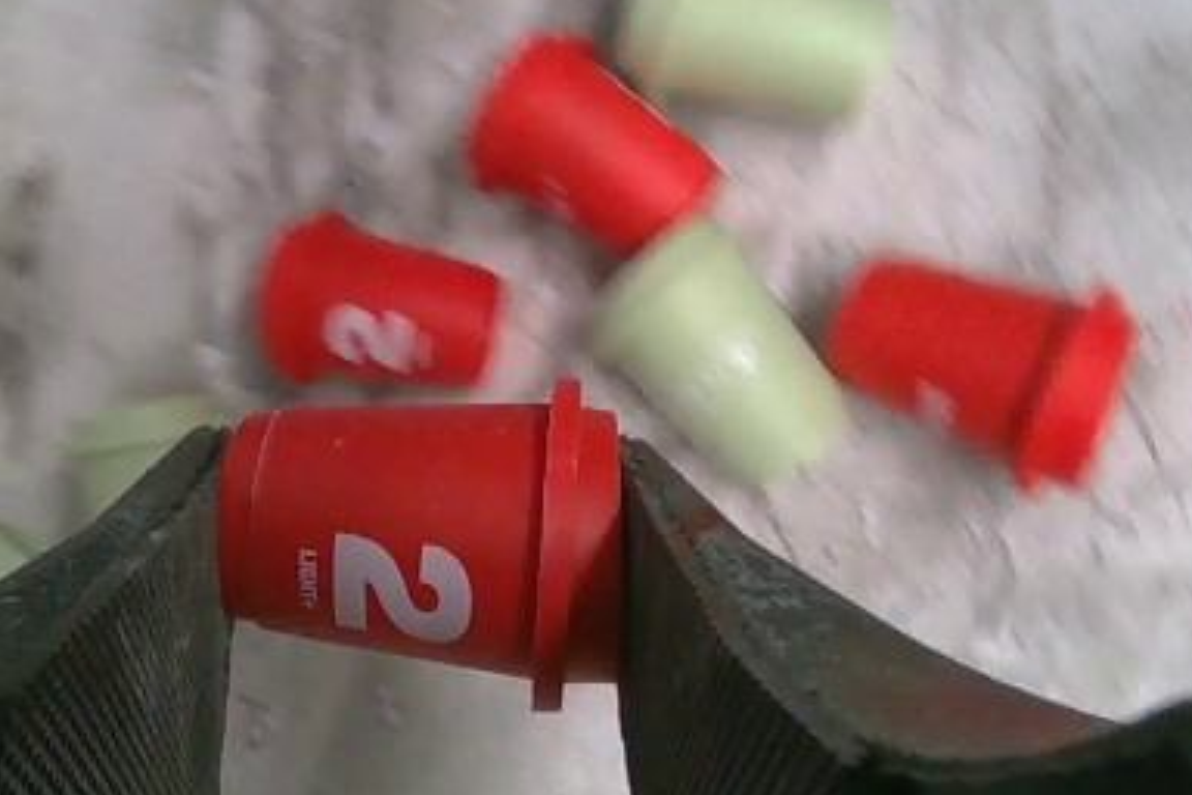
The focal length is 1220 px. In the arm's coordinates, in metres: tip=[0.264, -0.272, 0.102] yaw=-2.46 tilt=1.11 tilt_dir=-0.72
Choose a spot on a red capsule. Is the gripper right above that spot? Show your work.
Red capsule: pixel (414, 576)
Spot straight below the gripper: (392, 461)
Gap right in the image ≈ 0.011 m
Gap up in the image ≈ -0.014 m
Image right, in the arm's axes = (cos(yaw), sin(yaw)) = (cos(-2.46), sin(-2.46)) = (-0.777, -0.630)
Image up, in the arm's axes = (-sin(yaw), cos(yaw)) = (0.630, -0.777)
Move = gap right × image right + gap up × image up = 0.011 × (-0.777, -0.630) + (-0.014) × (0.630, -0.777) = (-0.017, 0.004) m
Goal = tip + move = (0.264, -0.272) + (-0.017, 0.004) = (0.247, -0.268) m
Distance to move = √((-0.017)² + 0.004²) = 0.017 m
Lined up (within 0.02 m)? 0.017 < 0.02, so yes
